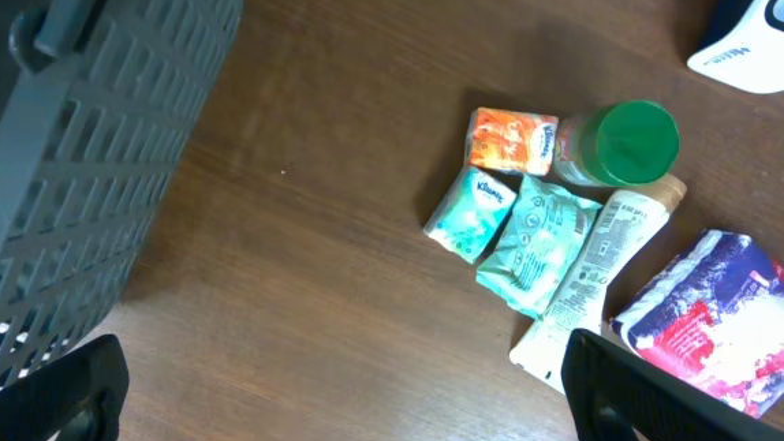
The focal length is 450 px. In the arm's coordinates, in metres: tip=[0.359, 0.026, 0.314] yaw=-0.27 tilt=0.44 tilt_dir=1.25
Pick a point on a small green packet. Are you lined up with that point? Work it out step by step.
Small green packet: pixel (525, 269)
Going straight down, the gripper lands at: (338, 230)
Gap right in the image ~ 0.162 m
Gap up in the image ~ -0.029 m
Image right, in the arm's axes = (cos(yaw), sin(yaw)) = (cos(-0.27), sin(-0.27)) = (0.964, -0.267)
Image up, in the arm's axes = (-sin(yaw), cos(yaw)) = (0.267, 0.964)
Move = gap right * image right + gap up * image up = 0.162 * (0.964, -0.267) + (-0.029) * (0.267, 0.964) = (0.148, -0.071) m
Target = tip + move = (0.359, 0.026) + (0.148, -0.071) = (0.507, -0.045) m
Length of the move = sqrt(0.148**2 + (-0.071)**2) = 0.164 m
Lined up (within 0.02 m)? 0.164 >= 0.02, so no
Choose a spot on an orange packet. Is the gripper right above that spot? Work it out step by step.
Orange packet: pixel (508, 144)
Going straight down, the gripper lands at: (338, 230)
Gap right in the image ~ 0.150 m
Gap up in the image ~ 0.081 m
Image right, in the arm's axes = (cos(yaw), sin(yaw)) = (cos(-0.27), sin(-0.27)) = (0.964, -0.267)
Image up, in the arm's axes = (-sin(yaw), cos(yaw)) = (0.267, 0.964)
Move = gap right * image right + gap up * image up = 0.150 * (0.964, -0.267) + 0.081 * (0.267, 0.964) = (0.166, 0.038) m
Target = tip + move = (0.359, 0.026) + (0.166, 0.038) = (0.525, 0.064) m
Length of the move = sqrt(0.166**2 + 0.038**2) = 0.170 m
Lined up (within 0.02 m)? 0.170 >= 0.02, so no
